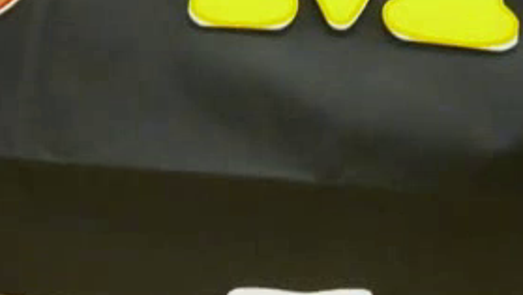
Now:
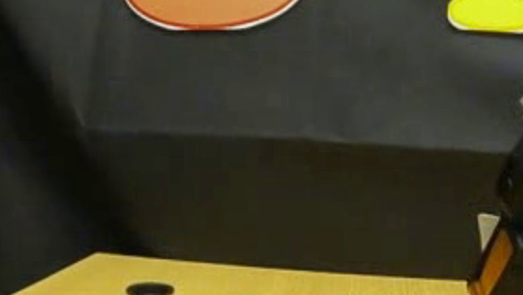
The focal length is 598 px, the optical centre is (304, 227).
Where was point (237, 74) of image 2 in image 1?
out of view
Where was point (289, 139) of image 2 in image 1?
[0, 154]
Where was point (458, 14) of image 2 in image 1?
[201, 6]
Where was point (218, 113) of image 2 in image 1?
out of view
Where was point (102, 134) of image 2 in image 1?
out of view
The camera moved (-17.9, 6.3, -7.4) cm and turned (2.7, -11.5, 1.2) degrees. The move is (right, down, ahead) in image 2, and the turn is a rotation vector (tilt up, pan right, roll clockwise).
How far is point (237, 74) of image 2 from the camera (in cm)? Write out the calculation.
Same point in image 1: out of view, so can't triangulate
Depth by eye ≈ 68.5 cm
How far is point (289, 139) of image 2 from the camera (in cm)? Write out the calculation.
Same point in image 1: (0, 154)
Lens distortion: too large to triangulate
Depth by eye ≈ 68.7 cm
